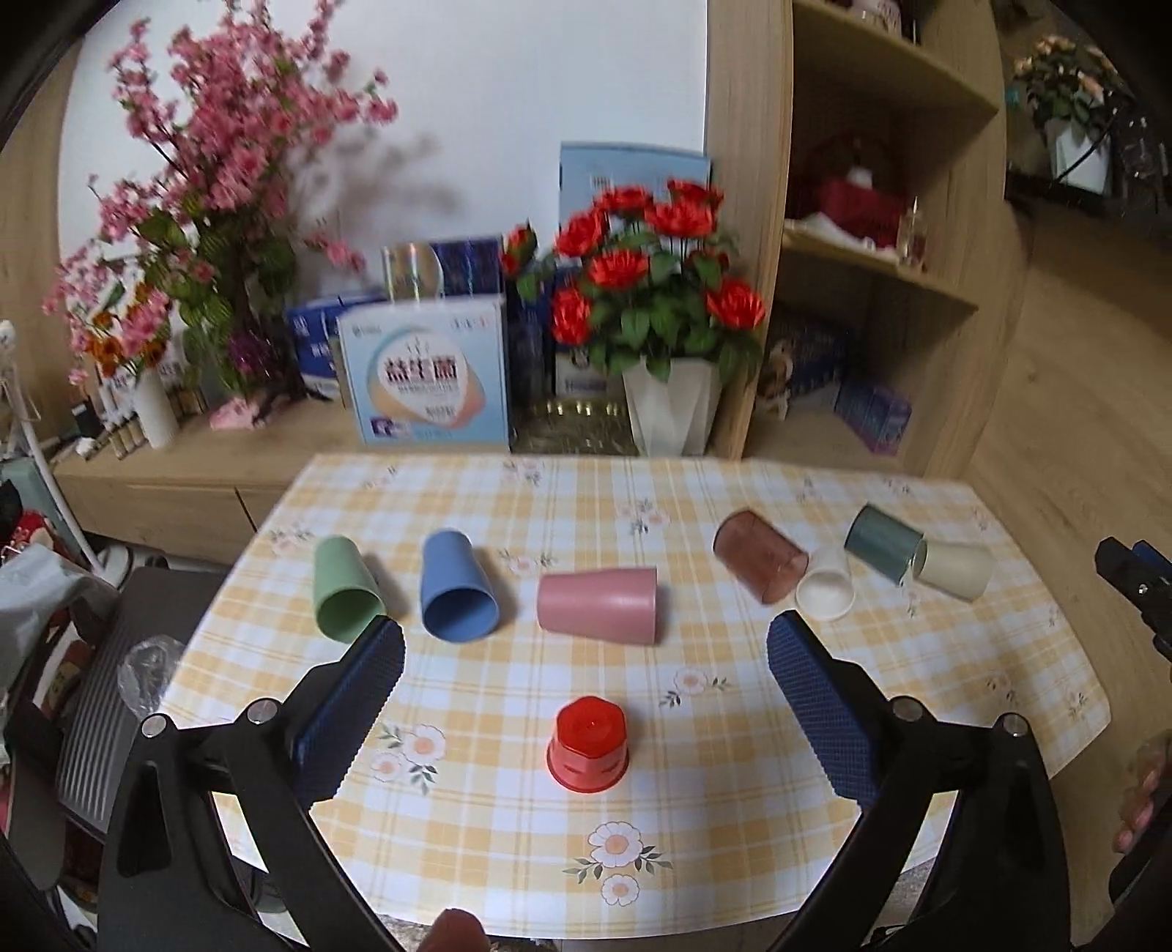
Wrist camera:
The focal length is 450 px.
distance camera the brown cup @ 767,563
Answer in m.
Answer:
About 0.421 metres
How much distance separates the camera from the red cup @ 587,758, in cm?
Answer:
About 25.5 centimetres
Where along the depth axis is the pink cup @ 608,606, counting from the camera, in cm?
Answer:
About 37.5 centimetres
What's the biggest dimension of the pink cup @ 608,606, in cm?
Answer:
About 10.4 centimetres
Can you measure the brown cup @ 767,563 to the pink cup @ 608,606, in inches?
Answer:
About 6.7 inches
